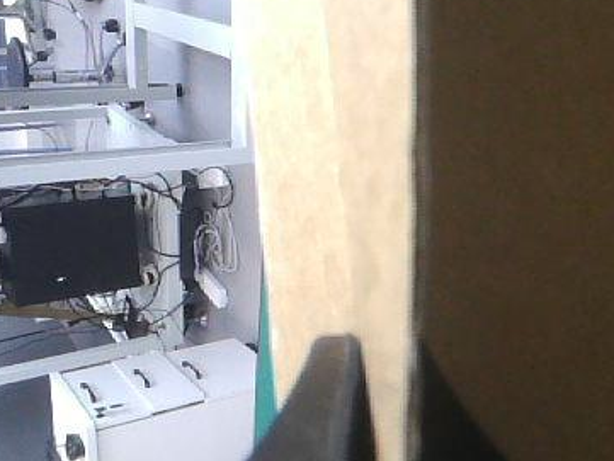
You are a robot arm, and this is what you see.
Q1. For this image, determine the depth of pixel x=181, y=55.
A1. 3.03 m

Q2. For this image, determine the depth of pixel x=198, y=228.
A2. 2.85 m

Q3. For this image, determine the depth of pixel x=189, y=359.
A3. 2.59 m

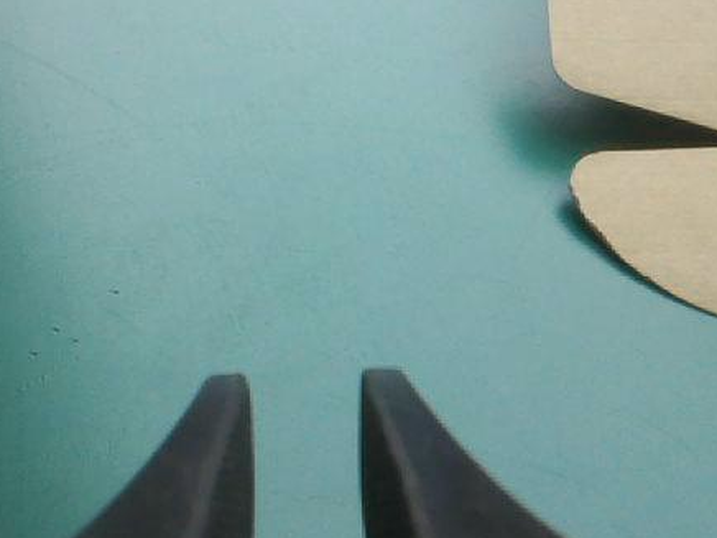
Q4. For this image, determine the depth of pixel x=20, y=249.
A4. 0.37 m

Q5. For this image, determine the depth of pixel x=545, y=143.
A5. 0.44 m

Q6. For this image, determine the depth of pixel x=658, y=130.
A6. 0.46 m

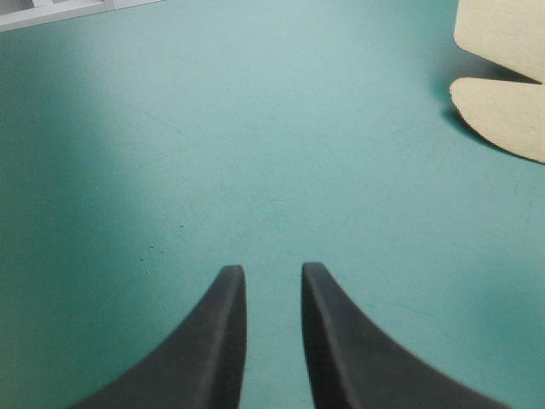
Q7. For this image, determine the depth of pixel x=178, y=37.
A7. 0.57 m

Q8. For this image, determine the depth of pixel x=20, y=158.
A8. 0.42 m

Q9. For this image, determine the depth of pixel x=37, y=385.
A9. 0.28 m

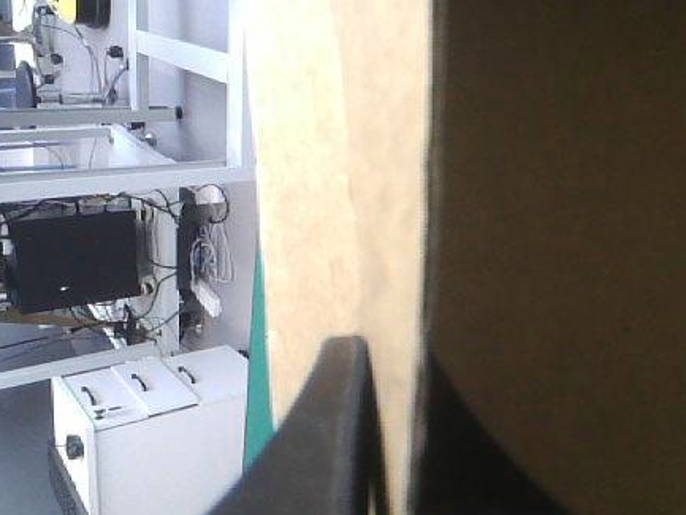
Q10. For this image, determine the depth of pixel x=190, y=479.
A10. 2.36 m

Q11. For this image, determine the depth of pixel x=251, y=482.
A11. 0.08 m

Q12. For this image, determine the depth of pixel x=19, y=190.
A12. 1.58 m

